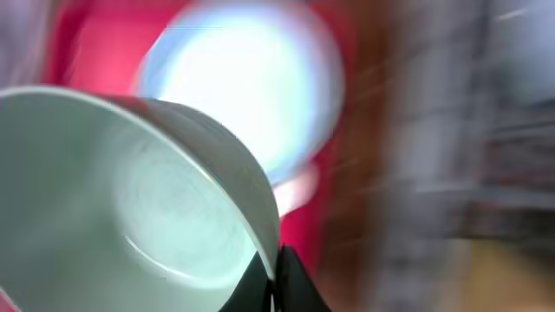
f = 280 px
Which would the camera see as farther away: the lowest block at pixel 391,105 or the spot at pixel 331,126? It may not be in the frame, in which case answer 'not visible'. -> not visible
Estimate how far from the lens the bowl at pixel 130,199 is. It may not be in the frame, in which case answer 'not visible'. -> approximately 13.4 cm
